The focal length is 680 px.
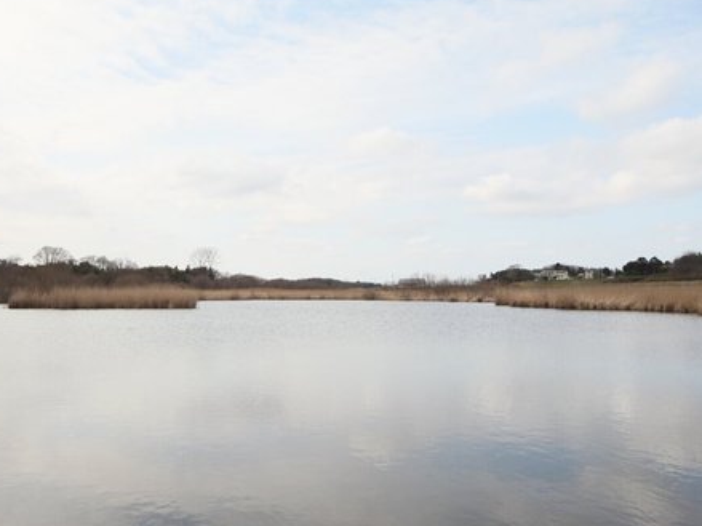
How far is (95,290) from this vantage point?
125 ft

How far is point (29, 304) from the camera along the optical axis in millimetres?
38425

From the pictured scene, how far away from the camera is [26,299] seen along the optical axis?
126ft

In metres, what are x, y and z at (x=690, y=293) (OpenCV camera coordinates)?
(17.49, 1.62, 36.19)

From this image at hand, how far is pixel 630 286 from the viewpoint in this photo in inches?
1657

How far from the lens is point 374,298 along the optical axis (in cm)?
5832

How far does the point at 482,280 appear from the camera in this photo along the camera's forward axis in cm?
6829

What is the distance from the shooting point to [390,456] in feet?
25.9

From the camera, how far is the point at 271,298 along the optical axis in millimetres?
60399

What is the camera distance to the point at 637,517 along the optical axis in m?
6.05
